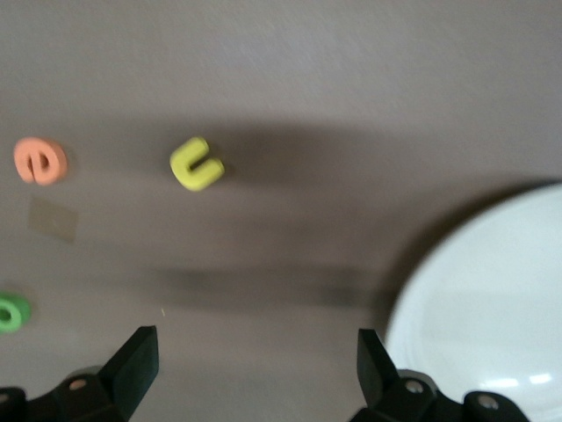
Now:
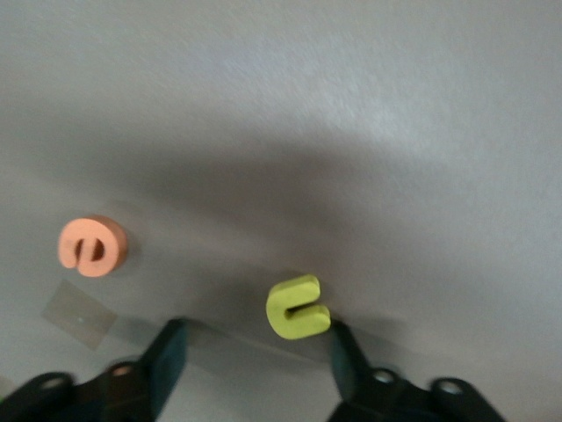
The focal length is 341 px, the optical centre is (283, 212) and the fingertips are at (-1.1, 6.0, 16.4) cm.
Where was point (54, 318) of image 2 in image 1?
[36, 227]
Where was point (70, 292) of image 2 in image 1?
[40, 205]
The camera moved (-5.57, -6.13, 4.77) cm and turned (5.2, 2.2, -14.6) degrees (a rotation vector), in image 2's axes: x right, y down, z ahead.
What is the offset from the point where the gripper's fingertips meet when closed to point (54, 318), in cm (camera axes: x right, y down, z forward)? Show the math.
Match in image 1: (36, 227)
Lens distortion: small
Corrected for the turn = (36, 227) rotated by (-5.2, -2.2, 14.6) degrees = (16, 192)
Parallax in y = 192 − 318 = -126 px
Pixels from centre = 192 − 212 = -20 px
Depth = (focal length × move down − pixels from centre × move ahead) ÷ parallax = (341 × (-6.13) − (-20) × 4.77) ÷ (-126) = (-2090.33 − (-95.4)) ÷ (-126) = -1994.93 ÷ (-126) = 15.8 cm
Right of the camera ≈ -10.8 cm
Down from the camera ≈ 5.0 cm
From the fingertips = (right, down, depth) − fingertips = (-10.8, 5.0, 15.8) − (-1.1, 6.0, 16.4) = (-9.7, -1.0, -0.6) cm
Is that point where the fingertips would close? no
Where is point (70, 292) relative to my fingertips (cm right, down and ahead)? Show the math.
Match in image 1: (40, 205)
Lens distortion: small
Corrected for the turn = (40, 205) rotated by (-5.2, -2.2, 14.6) degrees = (27, 172)
Parallax in y = 172 − 292 = -120 px
Pixels from centre = 172 − 212 = -40 px
Depth = (focal length × move down − pixels from centre × move ahead) ÷ parallax = (341 × (-6.13) − (-40) × 4.77) ÷ (-120) = (-2090.33 − (-190.8)) ÷ (-120) = -1899.53 ÷ (-120) = 15.8 cm
Right of the camera = (x − centre x) × depth ÷ focal length = (70 − 283) × 15.8 ÷ 341 = -9.9 cm
Down from the camera = (y − centre y) × depth ÷ focal length = (292 − 212) × 15.8 ÷ 341 = 3.7 cm
From the fingertips = (right, down, depth) − fingertips = (-9.9, 3.7, 15.8) − (-1.1, 6.0, 16.4) = (-8.8, -2.3, -0.6) cm
Is that point where the fingertips would close? no
